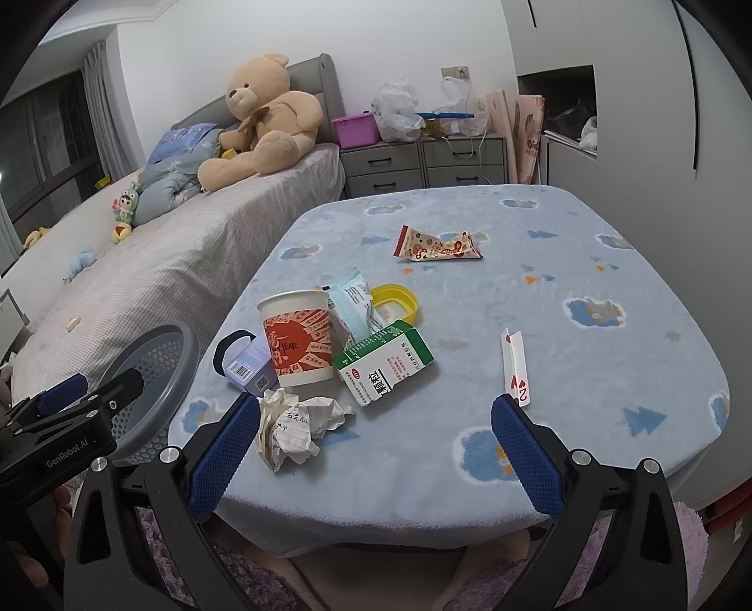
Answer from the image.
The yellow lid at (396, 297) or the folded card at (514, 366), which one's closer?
the folded card
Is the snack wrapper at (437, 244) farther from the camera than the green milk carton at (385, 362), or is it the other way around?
the snack wrapper
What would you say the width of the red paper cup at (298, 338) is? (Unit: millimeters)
59 mm
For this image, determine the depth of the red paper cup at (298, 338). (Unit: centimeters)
24.3 cm
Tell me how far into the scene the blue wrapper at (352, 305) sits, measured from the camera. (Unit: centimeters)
29.3 cm
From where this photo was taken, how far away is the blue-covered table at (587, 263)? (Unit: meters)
0.346 m
